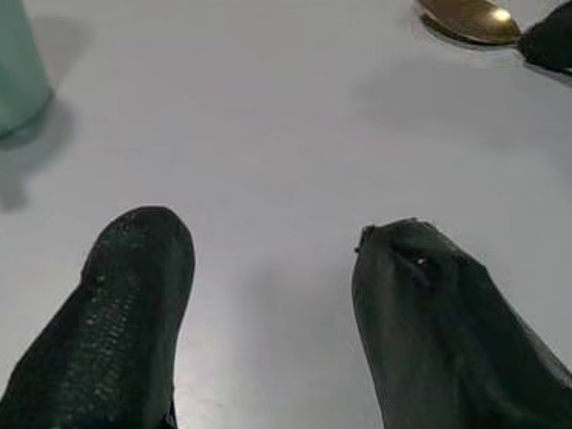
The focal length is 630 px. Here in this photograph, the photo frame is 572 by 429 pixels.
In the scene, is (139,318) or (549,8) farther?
(549,8)

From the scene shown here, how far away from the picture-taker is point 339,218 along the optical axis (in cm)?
26.4

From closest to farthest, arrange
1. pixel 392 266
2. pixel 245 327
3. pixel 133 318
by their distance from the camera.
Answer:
pixel 133 318
pixel 392 266
pixel 245 327

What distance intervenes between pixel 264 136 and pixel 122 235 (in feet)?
0.742

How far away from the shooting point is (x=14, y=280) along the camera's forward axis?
0.246m

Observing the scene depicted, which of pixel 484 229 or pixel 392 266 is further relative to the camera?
pixel 484 229

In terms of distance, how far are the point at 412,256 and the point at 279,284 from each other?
159 millimetres

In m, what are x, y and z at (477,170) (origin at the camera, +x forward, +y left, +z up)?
(0.282, -0.082, 0.019)

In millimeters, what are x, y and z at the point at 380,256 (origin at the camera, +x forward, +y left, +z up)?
(92, -13, -6)

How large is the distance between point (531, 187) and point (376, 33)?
14.4 centimetres

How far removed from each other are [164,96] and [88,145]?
53 millimetres

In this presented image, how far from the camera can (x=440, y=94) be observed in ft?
1.062

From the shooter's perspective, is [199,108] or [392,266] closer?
[392,266]

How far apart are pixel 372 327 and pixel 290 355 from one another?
128 mm

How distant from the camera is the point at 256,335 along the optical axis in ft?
0.734

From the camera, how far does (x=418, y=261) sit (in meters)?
0.082

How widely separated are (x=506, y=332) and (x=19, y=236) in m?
0.239

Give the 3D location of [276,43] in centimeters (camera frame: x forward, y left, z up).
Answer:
(36.8, 0.6, 10.0)

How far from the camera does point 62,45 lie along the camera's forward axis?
381mm

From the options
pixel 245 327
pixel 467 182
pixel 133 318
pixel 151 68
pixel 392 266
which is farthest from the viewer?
pixel 151 68

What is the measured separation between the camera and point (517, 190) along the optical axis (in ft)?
0.893

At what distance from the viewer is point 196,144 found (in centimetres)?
30.4

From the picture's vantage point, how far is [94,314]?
2.61 inches
